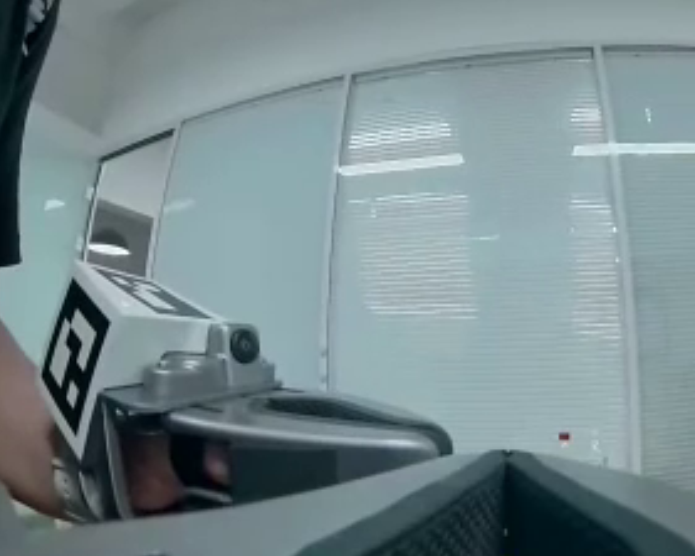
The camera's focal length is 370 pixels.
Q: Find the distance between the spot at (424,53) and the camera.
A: around 154.0 cm
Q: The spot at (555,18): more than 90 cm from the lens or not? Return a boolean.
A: true
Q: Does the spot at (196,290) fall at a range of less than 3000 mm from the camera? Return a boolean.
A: true
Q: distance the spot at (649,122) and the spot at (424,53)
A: around 104.0 cm
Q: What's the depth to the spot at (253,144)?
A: around 190.2 cm
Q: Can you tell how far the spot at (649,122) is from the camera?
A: around 102.5 cm
